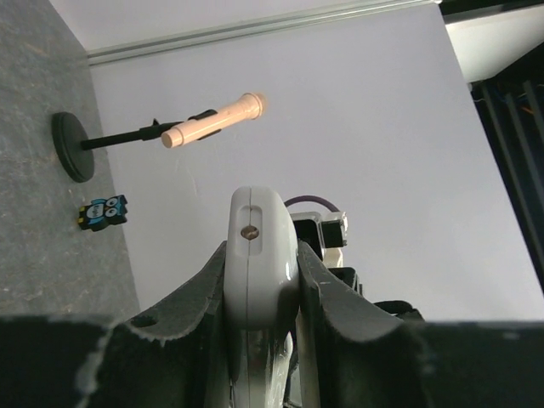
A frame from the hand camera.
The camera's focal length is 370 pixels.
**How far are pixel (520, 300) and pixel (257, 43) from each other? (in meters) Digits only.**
0.919

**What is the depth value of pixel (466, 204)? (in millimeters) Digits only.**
918

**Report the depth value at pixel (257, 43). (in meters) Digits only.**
0.938

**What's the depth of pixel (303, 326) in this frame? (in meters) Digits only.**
0.108

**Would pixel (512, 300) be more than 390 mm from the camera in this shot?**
yes

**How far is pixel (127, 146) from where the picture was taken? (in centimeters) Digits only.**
86.8

